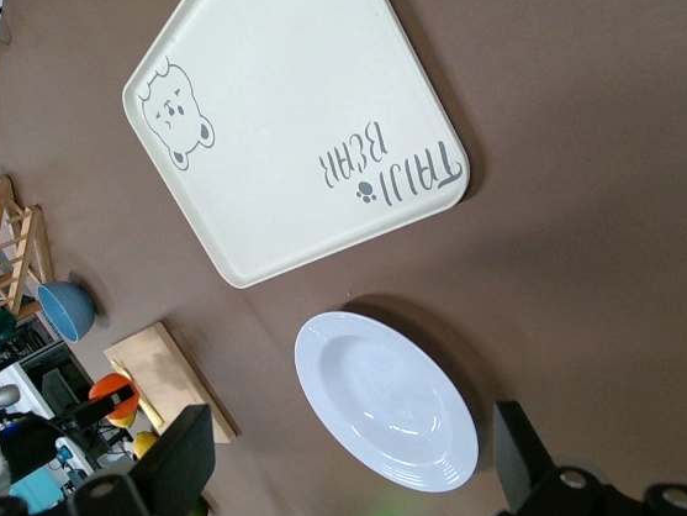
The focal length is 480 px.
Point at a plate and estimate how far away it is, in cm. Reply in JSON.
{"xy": [381, 396], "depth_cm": 50.8}
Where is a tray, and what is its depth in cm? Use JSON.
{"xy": [286, 115], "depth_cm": 42.3}
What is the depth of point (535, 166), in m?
0.32
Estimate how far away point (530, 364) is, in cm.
38.9
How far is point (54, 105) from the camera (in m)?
0.68
